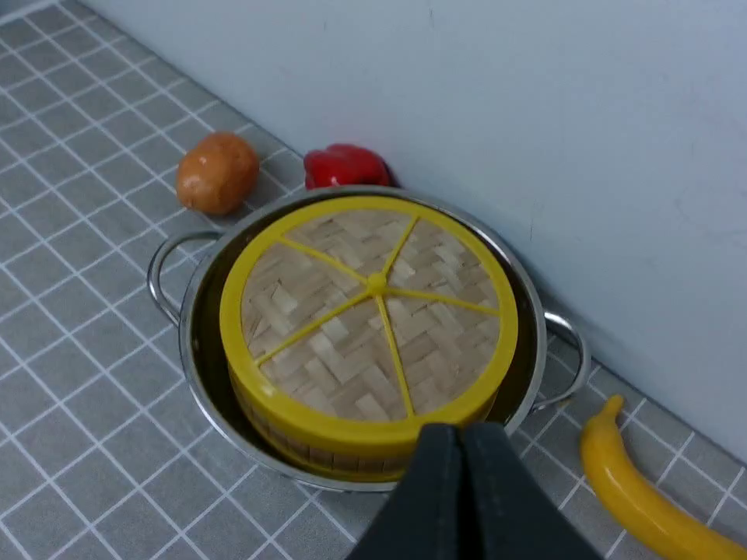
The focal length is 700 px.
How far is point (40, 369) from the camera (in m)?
0.57
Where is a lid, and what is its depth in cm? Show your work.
Position in the image: (371, 316)
Edges: (220, 325), (517, 325)
Size in pixels = 517 - 220 = 297 px
Actual size ~ 22.0 cm
Distance from the camera = focal length * actual size / size in pixels = 700 * 22.0 / 297 = 51.9 cm
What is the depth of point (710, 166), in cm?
45.0
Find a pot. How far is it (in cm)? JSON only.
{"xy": [191, 316], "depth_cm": 53.9}
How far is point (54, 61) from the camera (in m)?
0.79
